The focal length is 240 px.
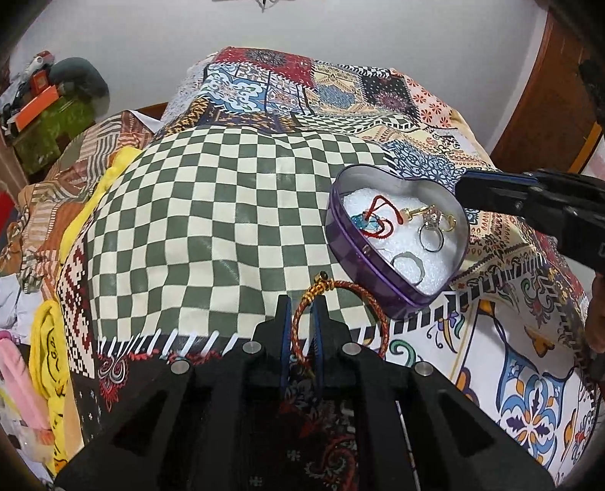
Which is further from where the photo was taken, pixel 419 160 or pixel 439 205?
pixel 419 160

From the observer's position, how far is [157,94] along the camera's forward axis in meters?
0.950

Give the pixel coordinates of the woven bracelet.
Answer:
(337,308)

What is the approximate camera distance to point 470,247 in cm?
14.8

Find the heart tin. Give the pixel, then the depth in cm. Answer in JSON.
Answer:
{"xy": [356, 258], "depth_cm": 12.9}

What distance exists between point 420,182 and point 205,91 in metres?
0.311

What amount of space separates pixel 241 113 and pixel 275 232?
249 mm

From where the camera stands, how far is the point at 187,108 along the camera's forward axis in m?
0.250

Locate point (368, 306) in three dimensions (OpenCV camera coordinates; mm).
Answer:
(39, 36, 133)

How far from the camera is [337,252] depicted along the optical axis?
14.4 centimetres

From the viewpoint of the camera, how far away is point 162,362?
86mm

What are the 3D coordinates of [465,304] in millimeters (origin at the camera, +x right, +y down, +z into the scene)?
(105, 38, 121)

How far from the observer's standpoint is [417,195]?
15.9 cm

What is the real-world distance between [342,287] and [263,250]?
2.05 inches

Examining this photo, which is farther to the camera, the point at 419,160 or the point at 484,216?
the point at 419,160

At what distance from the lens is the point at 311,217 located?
162mm

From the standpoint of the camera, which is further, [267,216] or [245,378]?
[267,216]

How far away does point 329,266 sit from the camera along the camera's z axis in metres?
0.146

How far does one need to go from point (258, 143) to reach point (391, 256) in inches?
5.26
